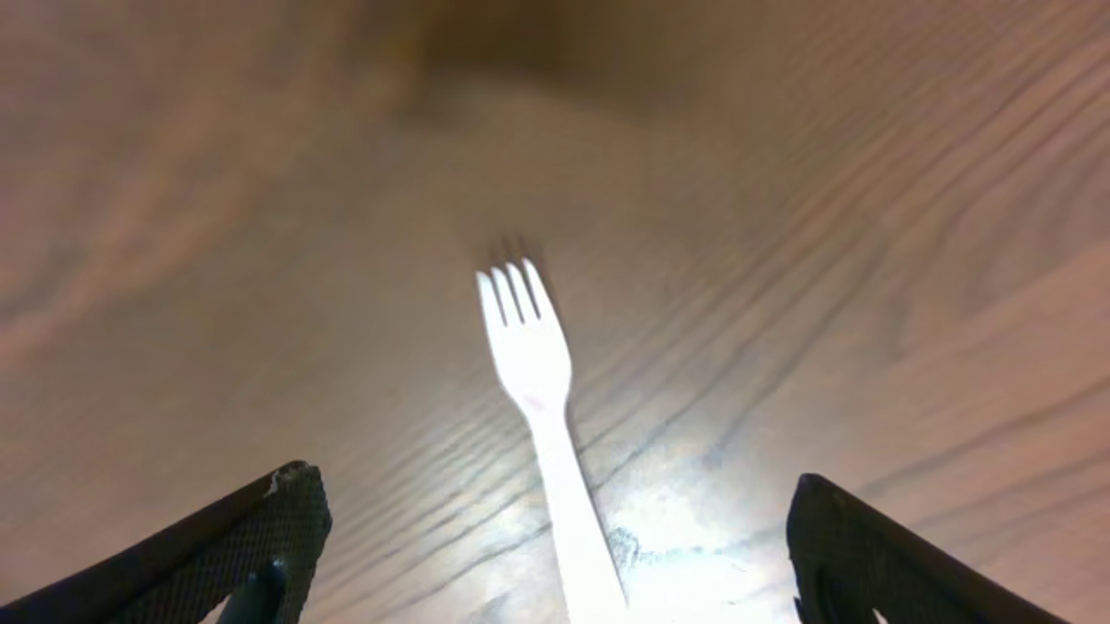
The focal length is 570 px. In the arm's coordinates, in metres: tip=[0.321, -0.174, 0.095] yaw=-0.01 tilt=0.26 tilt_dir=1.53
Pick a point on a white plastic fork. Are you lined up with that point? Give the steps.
White plastic fork: at (529, 349)
Where the gripper would land: (548, 357)
Error right in the picture: about -0.007 m
Error up in the picture: about 0.003 m
Picture right, in the arm's axes = (cos(yaw), sin(yaw)) = (cos(-0.01), sin(-0.01)) = (1.000, -0.010)
Picture up, in the arm's axes = (-sin(yaw), cos(yaw)) = (0.010, 1.000)
Move = error right * picture right + error up * picture up = -0.007 * (1.000, -0.010) + 0.003 * (0.010, 1.000) = (-0.007, 0.003) m
Target = tip + move = (0.321, -0.174) + (-0.007, 0.003) = (0.314, -0.171) m
Distance to move = sqrt((-0.007)^2 + 0.003^2) = 0.008 m
Lined up (within 0.02 m)? 0.008 < 0.02, so yes
